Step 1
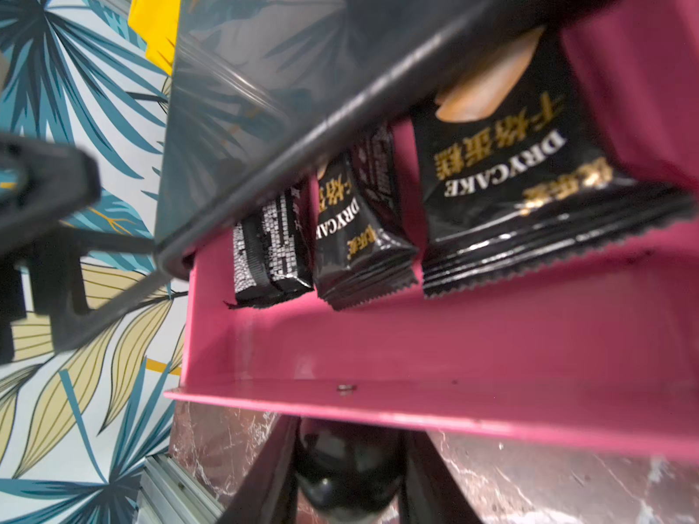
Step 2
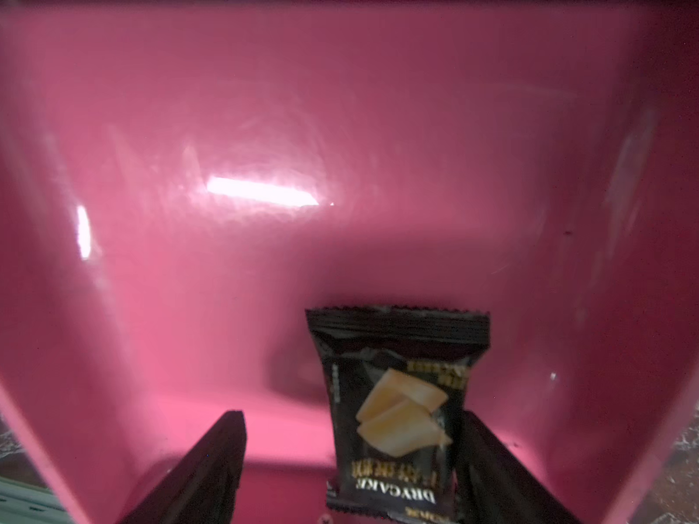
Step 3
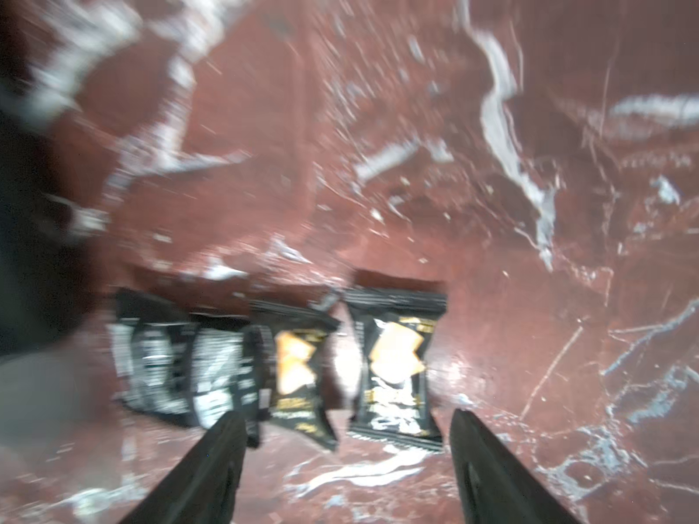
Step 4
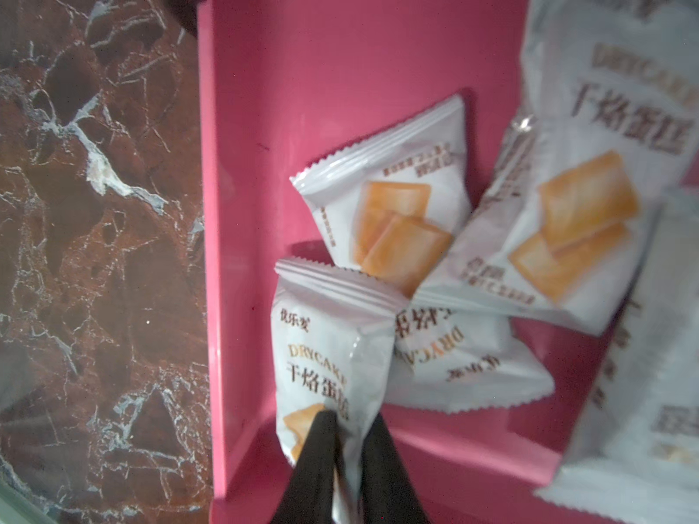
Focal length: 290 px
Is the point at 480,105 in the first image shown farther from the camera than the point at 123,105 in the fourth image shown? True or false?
False.
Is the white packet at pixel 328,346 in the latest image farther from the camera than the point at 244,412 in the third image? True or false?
False.
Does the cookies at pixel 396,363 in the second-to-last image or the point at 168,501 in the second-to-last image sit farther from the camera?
The cookies at pixel 396,363 in the second-to-last image.
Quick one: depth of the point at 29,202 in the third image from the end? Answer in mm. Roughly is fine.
79 mm.
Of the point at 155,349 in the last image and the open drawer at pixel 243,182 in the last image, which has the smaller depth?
The open drawer at pixel 243,182 in the last image.
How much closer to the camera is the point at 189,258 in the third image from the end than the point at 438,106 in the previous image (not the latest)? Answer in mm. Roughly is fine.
54 mm.
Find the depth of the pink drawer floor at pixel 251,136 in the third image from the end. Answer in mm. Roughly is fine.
77 mm.
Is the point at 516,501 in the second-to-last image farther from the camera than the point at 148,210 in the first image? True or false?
False.
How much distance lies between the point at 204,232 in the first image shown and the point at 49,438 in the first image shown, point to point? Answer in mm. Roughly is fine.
572 mm.
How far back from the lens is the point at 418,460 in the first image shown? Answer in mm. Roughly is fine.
72 mm.
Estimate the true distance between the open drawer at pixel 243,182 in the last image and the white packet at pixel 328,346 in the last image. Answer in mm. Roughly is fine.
59 mm.
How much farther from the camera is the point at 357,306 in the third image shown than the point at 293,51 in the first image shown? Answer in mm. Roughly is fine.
79 mm.
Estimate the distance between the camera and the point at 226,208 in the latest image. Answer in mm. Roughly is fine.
95 mm.
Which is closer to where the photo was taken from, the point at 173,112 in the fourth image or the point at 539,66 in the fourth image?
The point at 539,66 in the fourth image.
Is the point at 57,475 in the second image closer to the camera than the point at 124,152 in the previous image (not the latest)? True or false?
True.
